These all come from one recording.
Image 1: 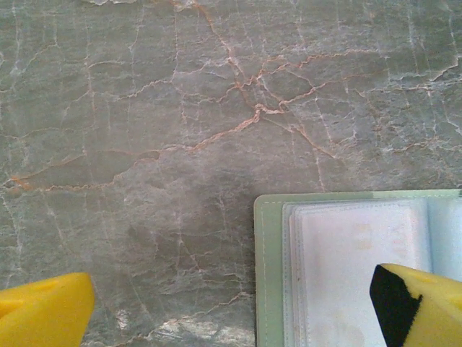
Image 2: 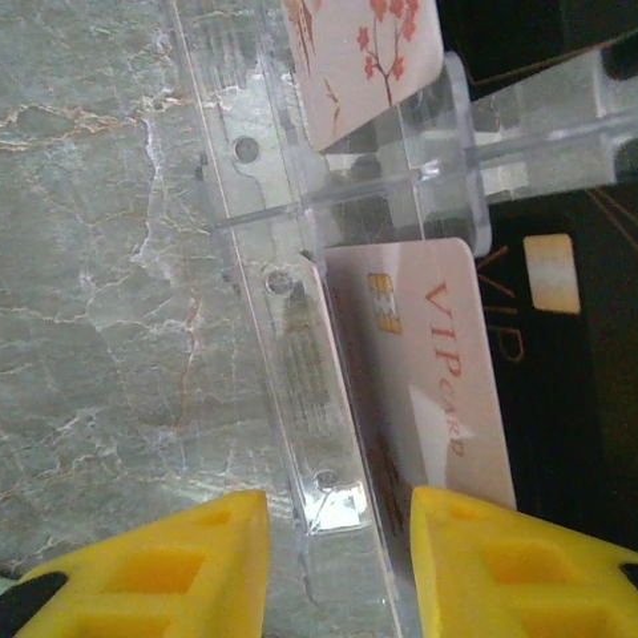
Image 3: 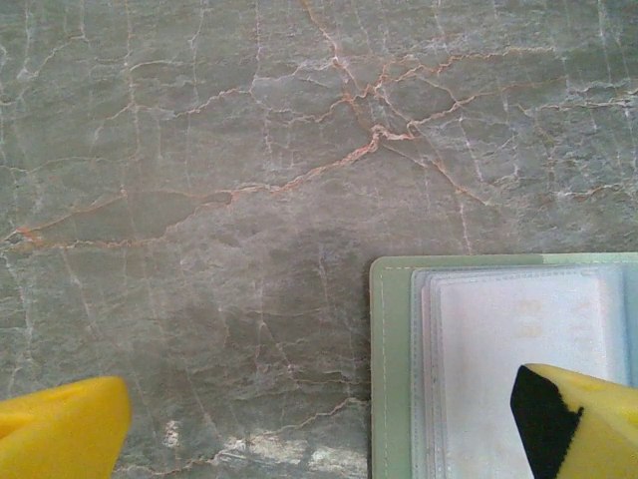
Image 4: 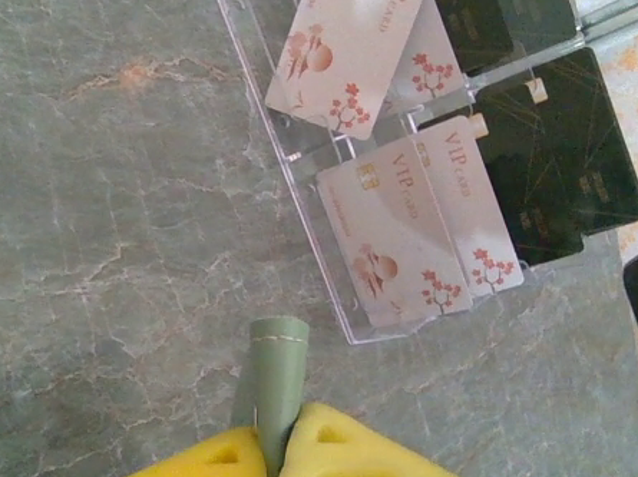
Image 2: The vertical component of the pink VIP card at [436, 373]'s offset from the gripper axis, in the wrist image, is one inch up.
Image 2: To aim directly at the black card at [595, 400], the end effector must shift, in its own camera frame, up.
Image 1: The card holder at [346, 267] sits three inches from the gripper's fingertips.
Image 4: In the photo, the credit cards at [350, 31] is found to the right of the gripper.
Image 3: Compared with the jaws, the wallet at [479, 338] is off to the right.
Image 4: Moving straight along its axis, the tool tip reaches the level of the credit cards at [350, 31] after eight inches.
